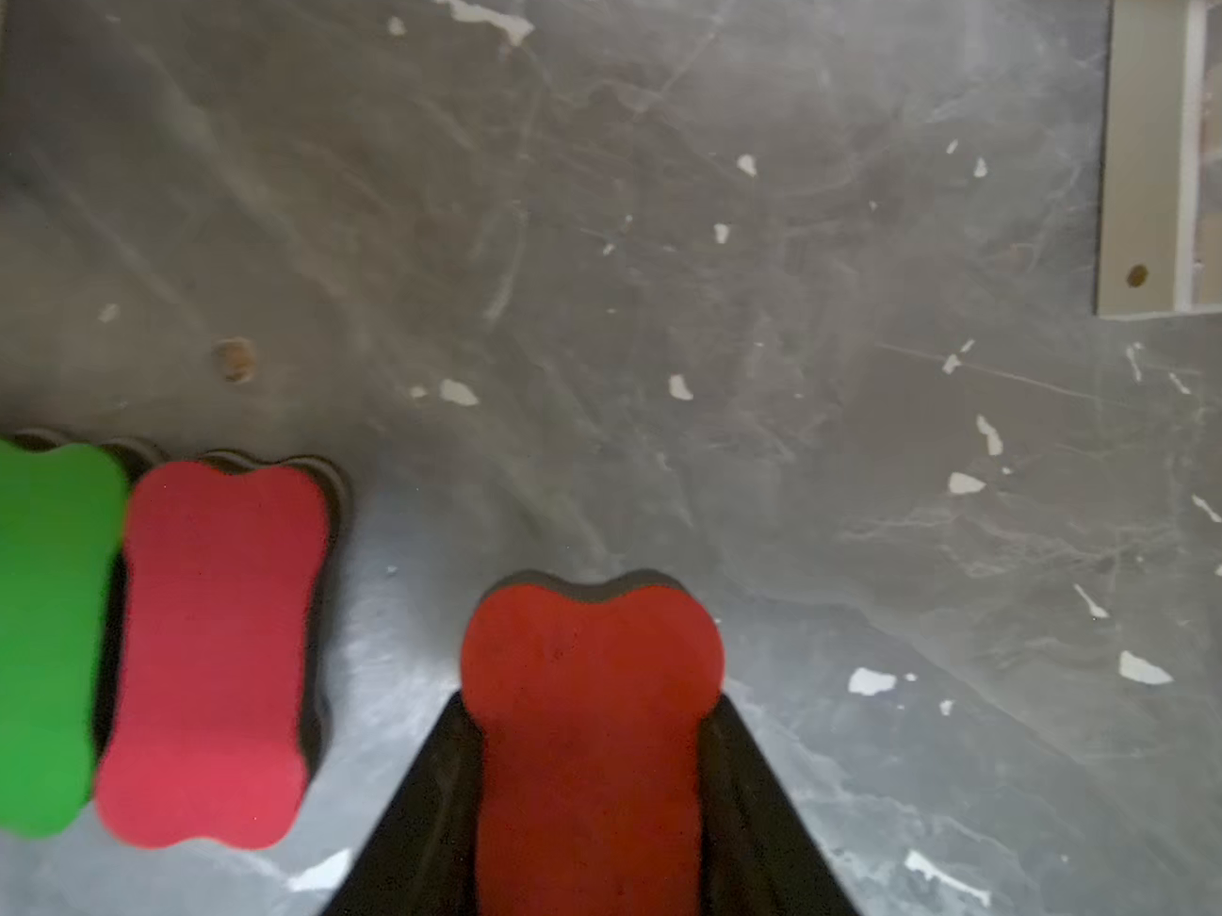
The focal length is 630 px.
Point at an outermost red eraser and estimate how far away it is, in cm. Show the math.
Location: (588, 682)
Opposite edges: (483, 767), (697, 767)
Size in the image = 697 − 483 = 214 px
Actual size ≈ 2.7 cm
Depth = focal length × actual size ÷ size in the image = 630 × 2.7 ÷ 214 = 7.9 cm
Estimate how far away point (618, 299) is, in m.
0.158
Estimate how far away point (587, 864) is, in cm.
7.8
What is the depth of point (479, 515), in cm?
15.3
